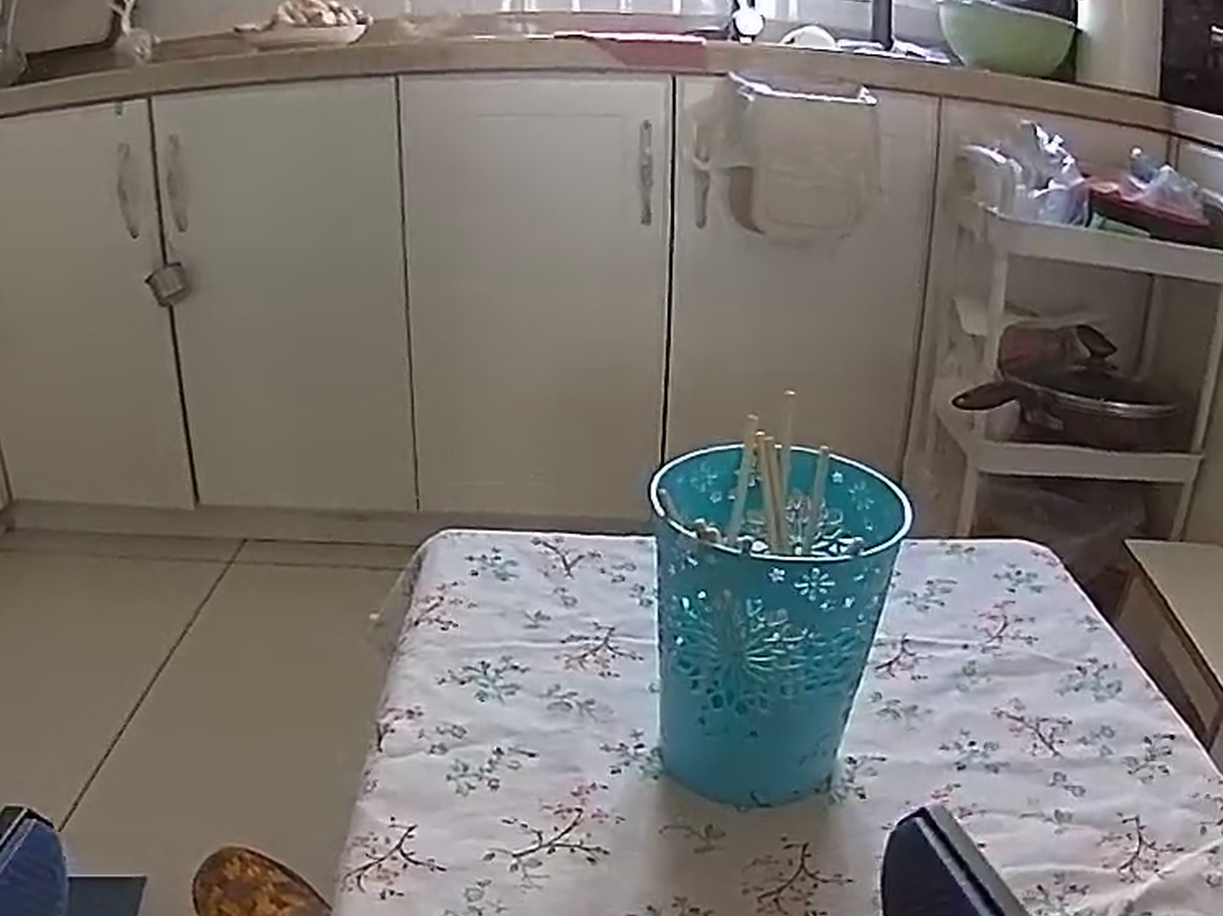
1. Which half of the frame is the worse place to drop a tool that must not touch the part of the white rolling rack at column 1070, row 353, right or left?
Right.
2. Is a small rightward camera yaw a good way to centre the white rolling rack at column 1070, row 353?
Yes.
